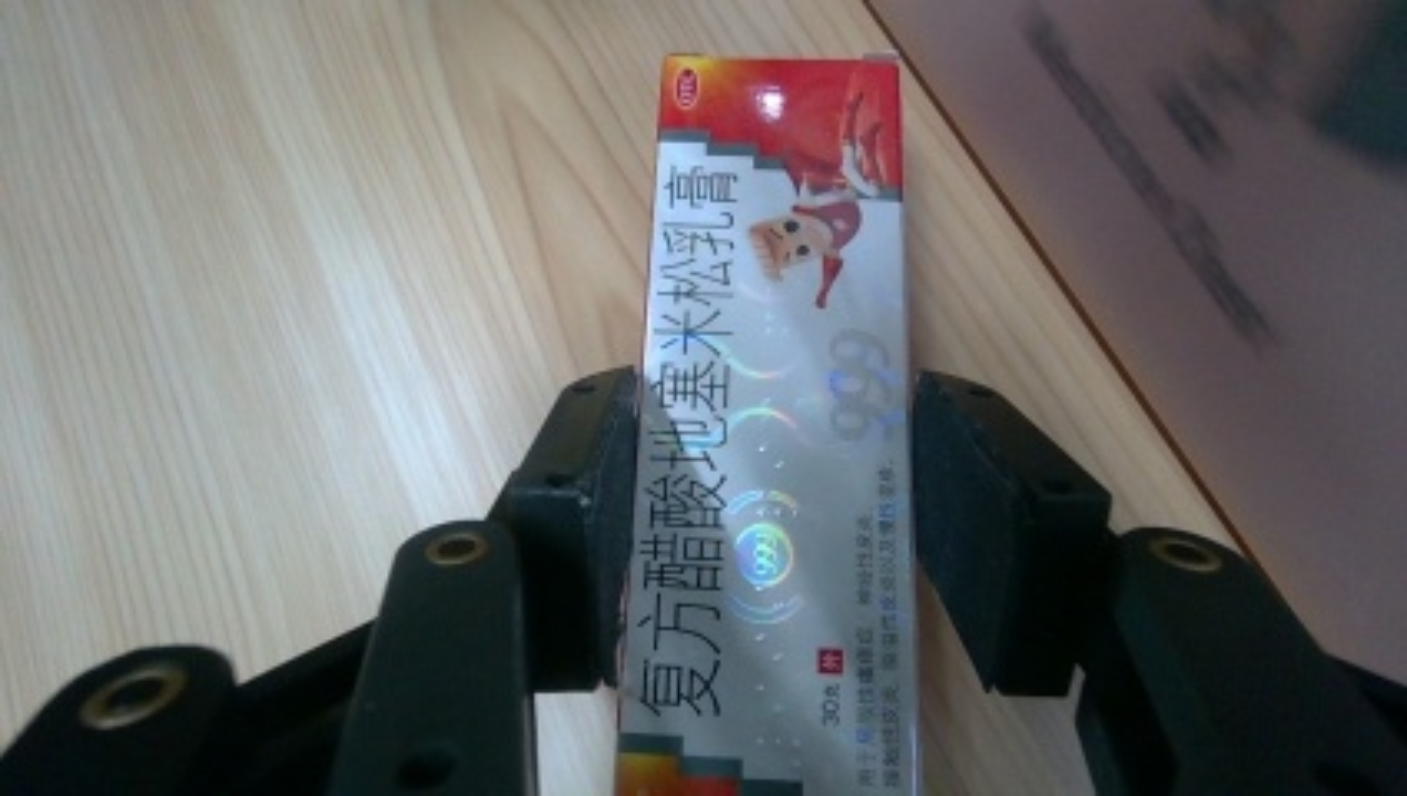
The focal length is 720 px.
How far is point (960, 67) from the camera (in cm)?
12.8
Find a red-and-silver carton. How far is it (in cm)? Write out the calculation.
Pixel: (771, 412)
Opposite edges: (638, 426), (910, 426)
Apparent span = 910 - 638 = 272 px
Real span: about 3.4 cm
Distance = focal length * real span / apparent span = 720 * 3.4 / 272 = 9.0 cm
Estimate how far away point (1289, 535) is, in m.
0.110
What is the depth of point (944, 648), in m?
0.116
